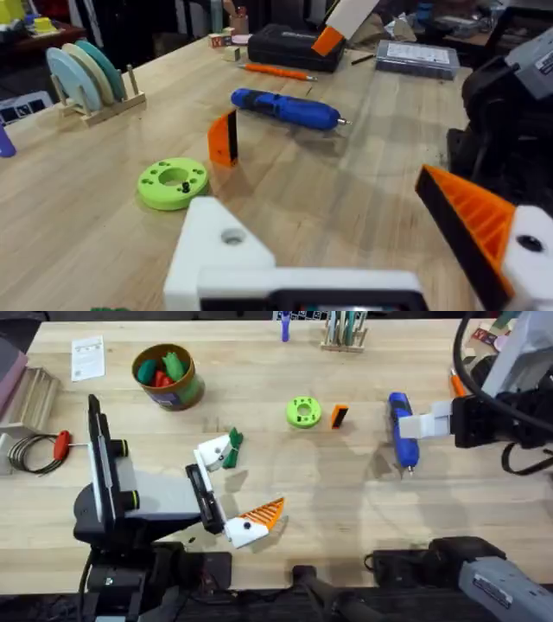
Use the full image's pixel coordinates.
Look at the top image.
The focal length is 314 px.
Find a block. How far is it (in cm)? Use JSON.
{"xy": [223, 139], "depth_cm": 44.0}
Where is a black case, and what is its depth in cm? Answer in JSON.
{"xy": [294, 43], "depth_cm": 77.4}
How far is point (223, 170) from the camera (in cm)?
45.8
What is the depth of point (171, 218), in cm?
37.9
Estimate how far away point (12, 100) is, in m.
1.31
